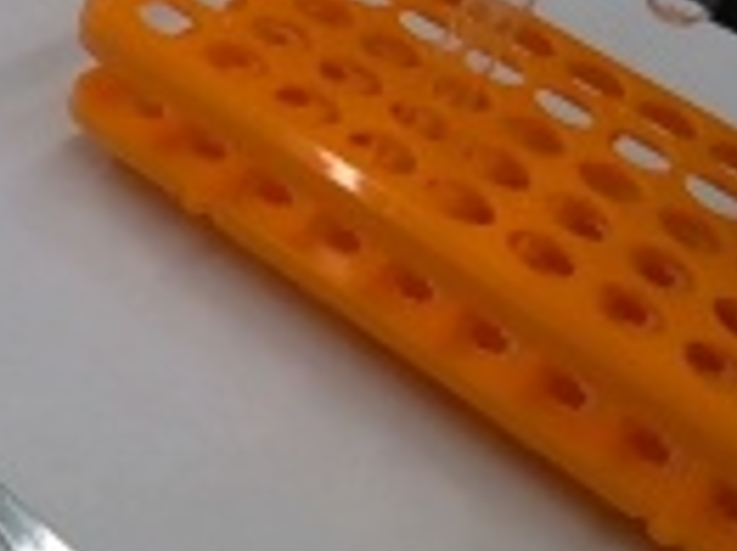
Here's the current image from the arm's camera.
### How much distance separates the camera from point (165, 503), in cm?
About 26.2 cm.

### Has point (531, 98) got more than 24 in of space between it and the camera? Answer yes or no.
No

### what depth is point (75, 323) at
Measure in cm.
Point (75, 323) sits about 29.1 cm away.

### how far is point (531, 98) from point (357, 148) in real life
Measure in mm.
roughly 64 mm

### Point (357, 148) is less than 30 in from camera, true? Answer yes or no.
Yes

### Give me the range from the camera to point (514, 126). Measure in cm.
Its depth is about 34.2 cm.

